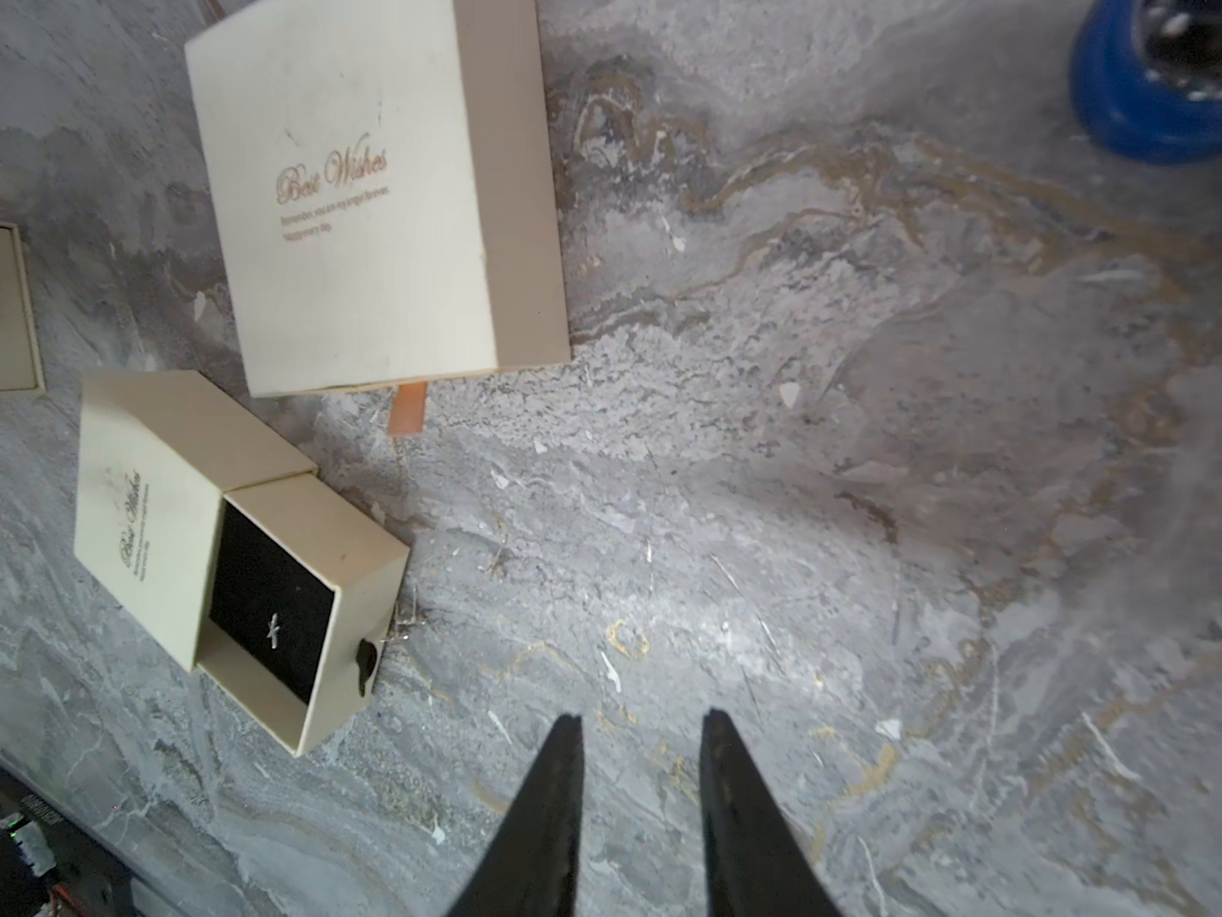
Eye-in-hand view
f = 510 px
(1) Measure the square cream cardboard jewelry box @ (266, 581) for me, longest side. Measure in mm. Roughly is fine. Digits only.
Solution: 148
